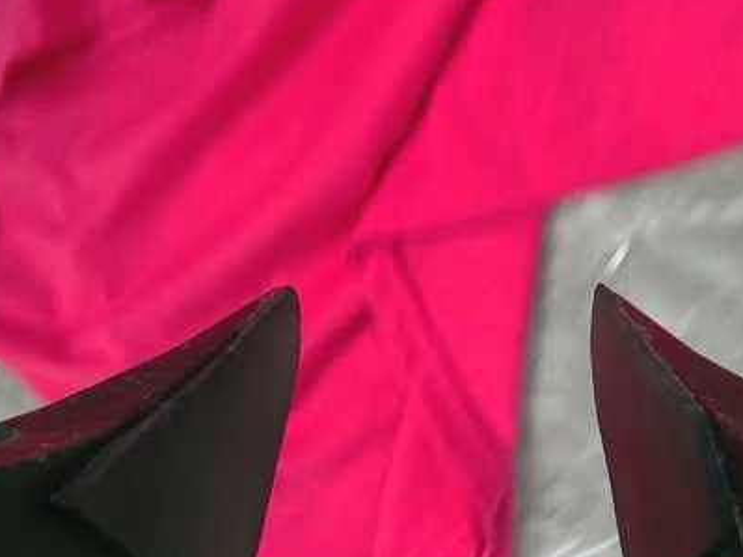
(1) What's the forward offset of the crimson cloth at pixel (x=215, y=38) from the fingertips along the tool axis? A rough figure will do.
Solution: 15 centimeters
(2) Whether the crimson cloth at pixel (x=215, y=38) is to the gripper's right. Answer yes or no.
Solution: No
